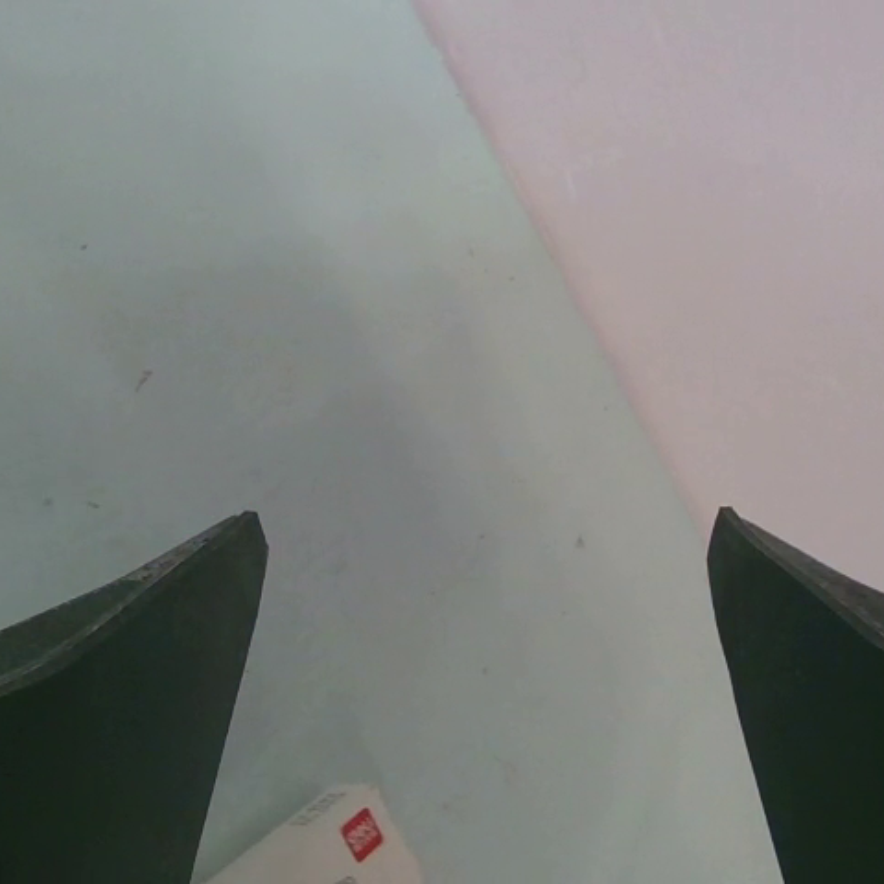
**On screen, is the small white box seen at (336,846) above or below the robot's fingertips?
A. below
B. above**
A.

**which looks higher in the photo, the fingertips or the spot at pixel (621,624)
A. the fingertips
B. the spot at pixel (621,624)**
A.

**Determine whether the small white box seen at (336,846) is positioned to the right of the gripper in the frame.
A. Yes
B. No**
B.

